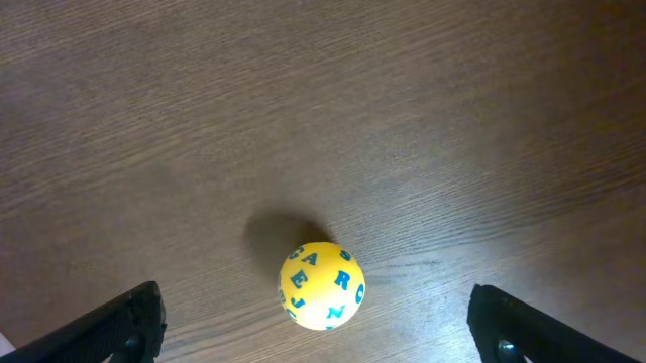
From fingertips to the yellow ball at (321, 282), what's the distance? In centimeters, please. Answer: 13.7 centimeters
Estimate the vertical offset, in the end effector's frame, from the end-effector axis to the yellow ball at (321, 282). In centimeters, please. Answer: down: 8.8 centimeters
